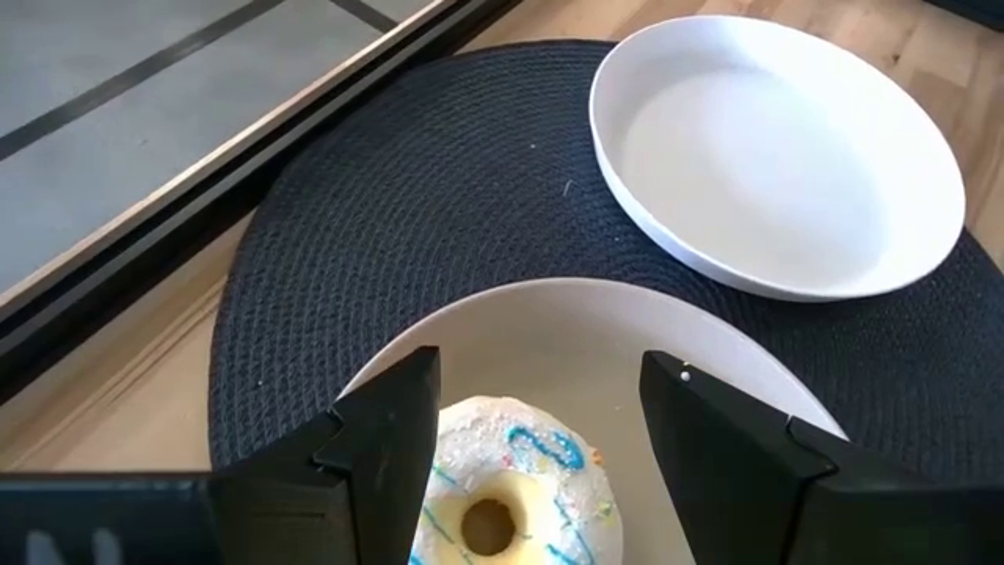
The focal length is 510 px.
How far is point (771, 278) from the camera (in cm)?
24.0
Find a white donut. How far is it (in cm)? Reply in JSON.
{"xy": [513, 463], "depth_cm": 16.2}
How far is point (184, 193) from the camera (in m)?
0.23
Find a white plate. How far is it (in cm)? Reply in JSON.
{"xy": [778, 165], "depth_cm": 28.3}
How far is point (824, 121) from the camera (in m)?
0.30
